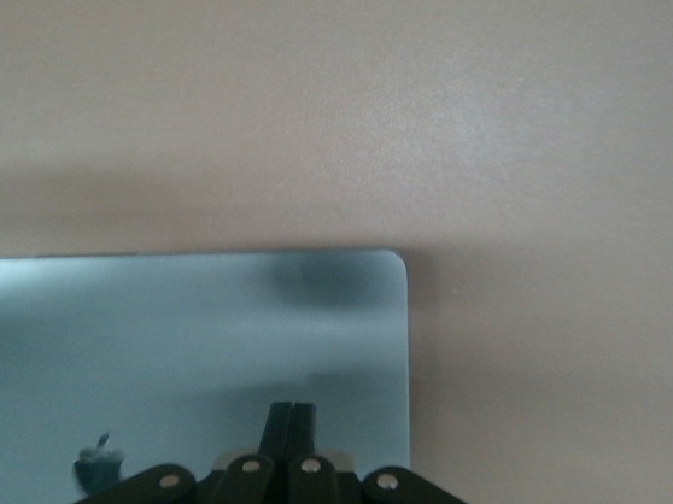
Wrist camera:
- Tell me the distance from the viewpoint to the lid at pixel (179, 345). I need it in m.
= 0.217
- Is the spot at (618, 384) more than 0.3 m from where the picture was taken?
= No.
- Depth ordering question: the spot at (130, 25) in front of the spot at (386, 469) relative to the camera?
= No.
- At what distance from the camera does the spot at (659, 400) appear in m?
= 0.203
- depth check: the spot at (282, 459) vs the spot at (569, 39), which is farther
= spot at (569, 39)
